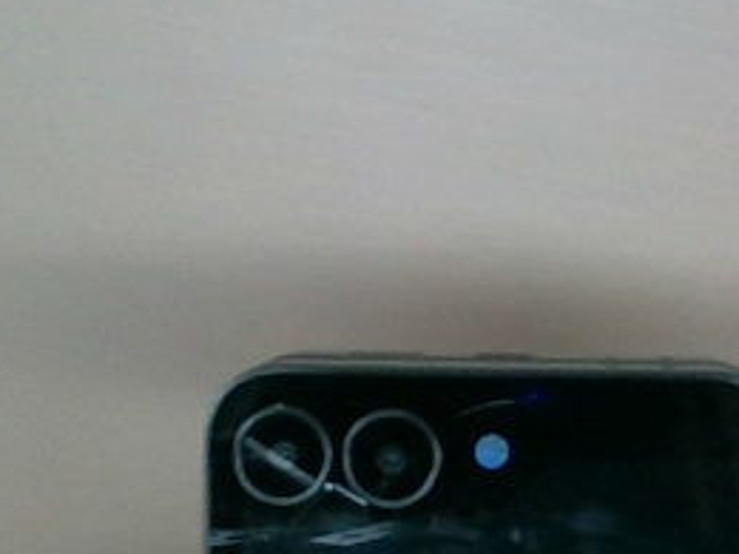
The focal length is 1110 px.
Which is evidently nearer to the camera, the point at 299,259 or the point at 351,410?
the point at 351,410

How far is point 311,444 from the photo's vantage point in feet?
0.44

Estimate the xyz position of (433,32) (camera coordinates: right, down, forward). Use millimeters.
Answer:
(14, -53, 239)

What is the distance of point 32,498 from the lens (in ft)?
0.87

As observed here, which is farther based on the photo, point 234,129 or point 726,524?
point 234,129

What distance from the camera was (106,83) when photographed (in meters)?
0.25

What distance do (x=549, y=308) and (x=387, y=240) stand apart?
3.9cm

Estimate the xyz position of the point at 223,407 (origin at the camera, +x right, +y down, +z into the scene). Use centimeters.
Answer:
(-1.7, 1.5, 13.7)

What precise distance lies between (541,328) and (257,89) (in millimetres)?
81

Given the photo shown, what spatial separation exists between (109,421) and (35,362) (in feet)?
0.07

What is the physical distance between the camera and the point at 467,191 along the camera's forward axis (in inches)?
9.56

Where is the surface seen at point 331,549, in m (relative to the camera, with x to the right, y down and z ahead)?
(-0.004, 0.033, 0.135)

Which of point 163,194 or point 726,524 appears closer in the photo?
point 726,524

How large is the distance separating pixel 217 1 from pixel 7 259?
0.07 meters

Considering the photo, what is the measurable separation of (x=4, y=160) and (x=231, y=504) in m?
0.14

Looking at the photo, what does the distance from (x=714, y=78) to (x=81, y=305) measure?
0.487ft

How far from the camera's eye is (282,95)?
24.6 centimetres

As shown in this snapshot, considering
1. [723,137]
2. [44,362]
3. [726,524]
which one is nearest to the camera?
[726,524]

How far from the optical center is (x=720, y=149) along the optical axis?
0.767 ft

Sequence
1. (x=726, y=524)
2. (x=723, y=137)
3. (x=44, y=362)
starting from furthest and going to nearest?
(x=44, y=362)
(x=723, y=137)
(x=726, y=524)

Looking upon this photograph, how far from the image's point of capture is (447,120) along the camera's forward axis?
0.792 feet

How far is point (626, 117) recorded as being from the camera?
0.774ft

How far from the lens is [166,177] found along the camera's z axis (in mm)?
252
